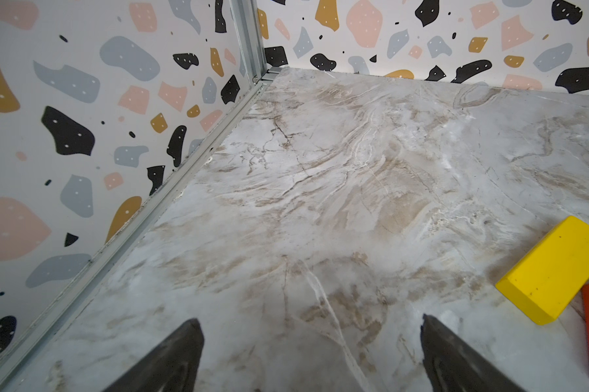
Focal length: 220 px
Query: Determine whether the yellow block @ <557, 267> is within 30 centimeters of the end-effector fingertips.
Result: Yes
